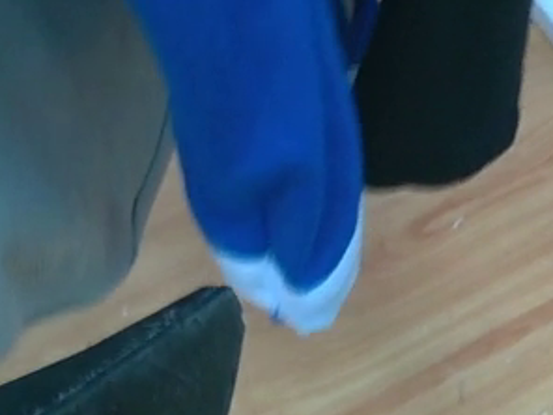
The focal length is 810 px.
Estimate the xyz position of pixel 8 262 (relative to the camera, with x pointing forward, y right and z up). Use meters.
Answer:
(0.229, -0.067, -0.014)

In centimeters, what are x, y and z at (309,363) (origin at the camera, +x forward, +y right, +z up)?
(50.5, 2.2, -9.6)

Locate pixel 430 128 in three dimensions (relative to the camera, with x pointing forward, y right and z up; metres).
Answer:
(0.248, 0.048, 0.025)

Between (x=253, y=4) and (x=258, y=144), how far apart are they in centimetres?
3.4

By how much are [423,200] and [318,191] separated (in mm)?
366

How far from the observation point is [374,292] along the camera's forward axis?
523mm

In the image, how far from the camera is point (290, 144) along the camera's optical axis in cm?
18.3

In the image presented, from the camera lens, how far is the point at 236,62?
0.17 metres

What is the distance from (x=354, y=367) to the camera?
0.50 metres

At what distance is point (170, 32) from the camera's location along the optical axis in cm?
15.3

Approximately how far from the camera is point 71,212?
0.25 metres

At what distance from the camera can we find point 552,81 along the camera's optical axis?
0.59m

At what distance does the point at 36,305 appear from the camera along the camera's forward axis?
0.825 feet

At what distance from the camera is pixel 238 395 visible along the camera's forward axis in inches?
19.76
